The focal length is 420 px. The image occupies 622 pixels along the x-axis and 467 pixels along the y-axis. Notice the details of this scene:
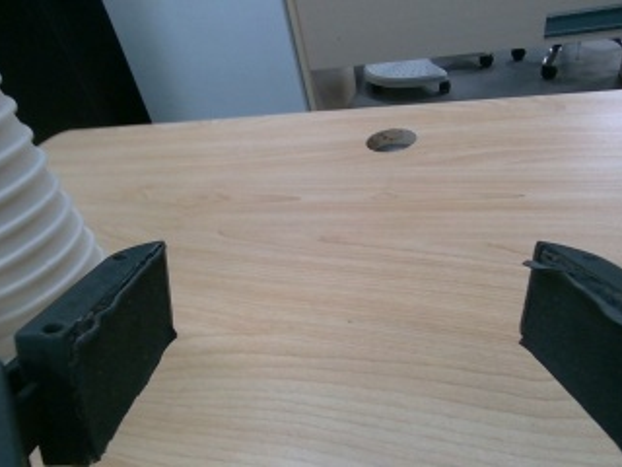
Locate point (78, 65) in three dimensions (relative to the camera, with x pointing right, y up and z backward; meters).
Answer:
(-0.651, 0.472, -1.170)

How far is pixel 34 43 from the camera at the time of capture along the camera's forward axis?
1113 mm

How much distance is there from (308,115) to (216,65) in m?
1.308

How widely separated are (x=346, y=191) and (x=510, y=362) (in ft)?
0.637

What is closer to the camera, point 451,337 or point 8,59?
point 451,337

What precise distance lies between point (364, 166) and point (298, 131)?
0.126 meters

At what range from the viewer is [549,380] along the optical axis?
0.651 ft

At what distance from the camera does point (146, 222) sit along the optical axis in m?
0.390

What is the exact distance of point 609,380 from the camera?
7.1cm

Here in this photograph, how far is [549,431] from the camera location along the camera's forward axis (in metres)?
0.182

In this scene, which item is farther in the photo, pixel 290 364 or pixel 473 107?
pixel 473 107

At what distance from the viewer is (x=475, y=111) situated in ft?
1.415

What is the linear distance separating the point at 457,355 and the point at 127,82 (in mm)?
1418

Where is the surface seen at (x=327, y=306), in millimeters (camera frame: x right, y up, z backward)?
(10, -45, -264)

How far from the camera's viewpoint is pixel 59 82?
1167 millimetres

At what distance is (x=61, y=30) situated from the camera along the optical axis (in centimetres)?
111.1

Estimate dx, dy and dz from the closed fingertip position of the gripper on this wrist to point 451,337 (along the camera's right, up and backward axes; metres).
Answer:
(0.068, -0.050, -0.116)

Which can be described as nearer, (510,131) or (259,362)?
(259,362)

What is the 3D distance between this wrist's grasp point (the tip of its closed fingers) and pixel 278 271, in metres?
0.191

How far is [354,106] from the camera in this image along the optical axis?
6.632ft

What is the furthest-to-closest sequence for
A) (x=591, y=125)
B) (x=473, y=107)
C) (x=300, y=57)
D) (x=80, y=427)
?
(x=300, y=57), (x=473, y=107), (x=591, y=125), (x=80, y=427)

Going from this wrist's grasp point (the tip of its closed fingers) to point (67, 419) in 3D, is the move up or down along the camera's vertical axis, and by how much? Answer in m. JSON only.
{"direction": "down", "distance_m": 0.022}

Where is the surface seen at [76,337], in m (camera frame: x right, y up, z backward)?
(-0.035, -0.016, -0.063)

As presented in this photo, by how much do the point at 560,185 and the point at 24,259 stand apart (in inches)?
13.56

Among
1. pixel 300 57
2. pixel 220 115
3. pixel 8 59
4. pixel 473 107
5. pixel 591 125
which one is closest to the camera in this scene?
pixel 591 125

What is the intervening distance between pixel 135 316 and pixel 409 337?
183 mm

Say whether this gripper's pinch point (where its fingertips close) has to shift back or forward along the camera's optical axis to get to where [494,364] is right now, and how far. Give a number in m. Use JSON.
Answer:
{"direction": "forward", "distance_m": 0.098}
